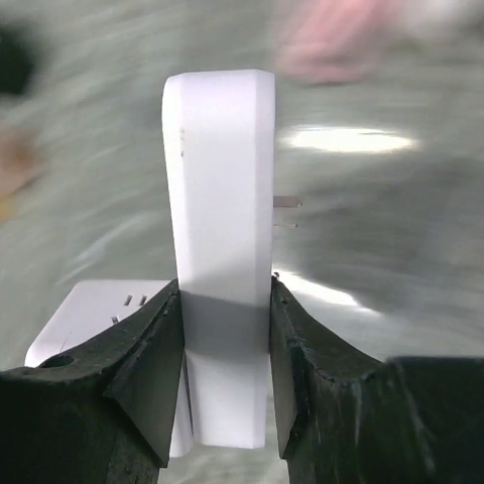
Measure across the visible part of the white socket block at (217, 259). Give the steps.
Physical size ~ 2.9 cm
Edge pixels: (176, 259), (270, 259)
Size in pixels = 270 - 176 = 94 px
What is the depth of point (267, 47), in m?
0.273
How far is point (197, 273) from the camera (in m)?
0.123
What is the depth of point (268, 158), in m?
0.106
